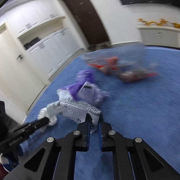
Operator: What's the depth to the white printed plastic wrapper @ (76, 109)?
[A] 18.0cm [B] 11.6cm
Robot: [B]
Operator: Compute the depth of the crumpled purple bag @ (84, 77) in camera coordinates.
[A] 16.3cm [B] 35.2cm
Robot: [A]
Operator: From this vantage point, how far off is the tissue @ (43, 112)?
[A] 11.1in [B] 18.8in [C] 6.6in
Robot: [C]
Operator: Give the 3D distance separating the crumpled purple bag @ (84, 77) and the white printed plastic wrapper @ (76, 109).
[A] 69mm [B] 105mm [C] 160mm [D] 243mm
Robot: [A]
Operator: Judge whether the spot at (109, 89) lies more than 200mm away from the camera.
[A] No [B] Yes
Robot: [A]
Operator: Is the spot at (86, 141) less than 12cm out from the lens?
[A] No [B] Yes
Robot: [B]
